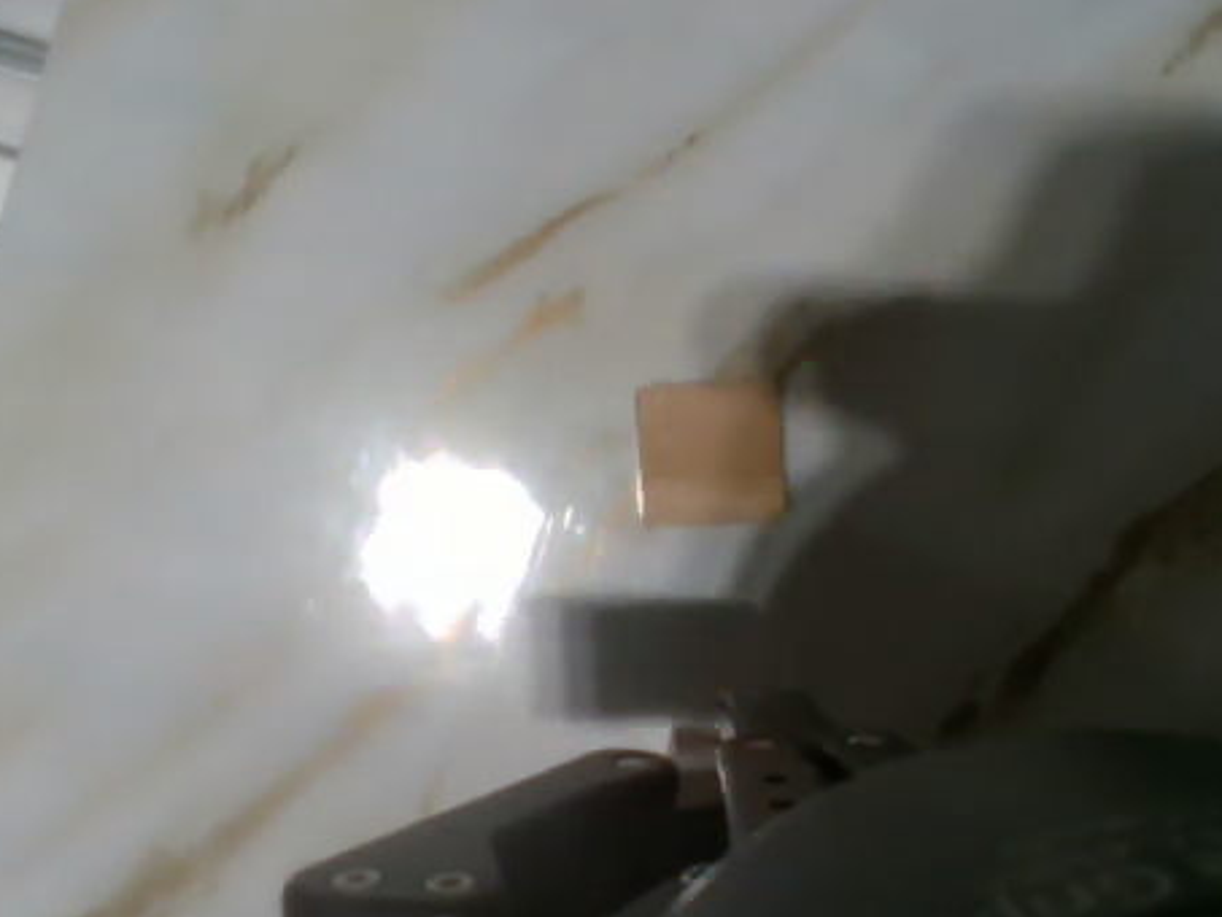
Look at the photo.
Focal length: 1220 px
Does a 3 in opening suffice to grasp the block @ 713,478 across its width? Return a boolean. true
